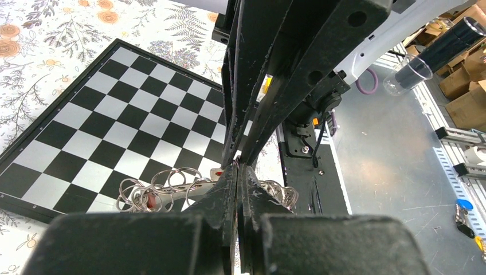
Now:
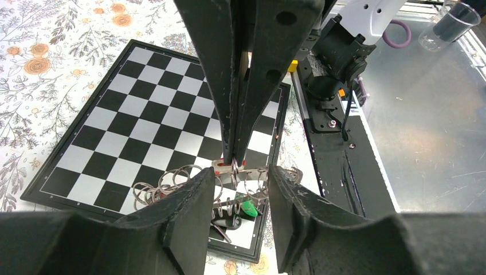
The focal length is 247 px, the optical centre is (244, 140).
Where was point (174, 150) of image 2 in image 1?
[150, 159]
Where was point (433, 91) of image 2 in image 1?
[392, 131]
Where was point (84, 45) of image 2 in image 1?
[62, 35]
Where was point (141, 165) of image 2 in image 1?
[113, 170]
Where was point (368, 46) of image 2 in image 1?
[346, 84]
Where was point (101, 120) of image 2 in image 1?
[73, 118]
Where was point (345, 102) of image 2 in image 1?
[318, 130]
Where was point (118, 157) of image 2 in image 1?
[88, 159]
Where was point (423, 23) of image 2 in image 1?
[387, 69]
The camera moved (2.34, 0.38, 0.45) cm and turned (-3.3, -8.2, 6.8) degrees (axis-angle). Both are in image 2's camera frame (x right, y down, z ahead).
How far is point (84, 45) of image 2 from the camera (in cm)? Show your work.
Same point in image 1: (62, 35)
Lens distortion: small
Corrected for the turn = (62, 35) rotated by (3.3, 8.2, -6.8) degrees = (98, 47)
Parallax in x = 98 - 84 = 14 px
Pixels from centre = 98 - 244 = -146 px
Depth = (focal length * move right - pixels from centre * move ahead) / parallax = (247 * 2.34 - (-146) * 0.45) / 14 = (577.98 - (-65.7)) / 14 = 643.68 / 14 = 46.0 cm
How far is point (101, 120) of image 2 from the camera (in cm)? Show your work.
Same point in image 1: (73, 118)
Lens distortion: small
Corrected for the turn = (73, 118) rotated by (3.3, 8.2, -6.8) degrees = (118, 123)
Parallax in x = 118 - 101 = 17 px
Pixels from centre = 118 - 244 = -126 px
Depth = (focal length * move right - pixels from centre * move ahead) / parallax = (247 * 2.34 - (-126) * 0.45) / 17 = (577.98 - (-56.7)) / 17 = 634.68 / 17 = 37.3 cm
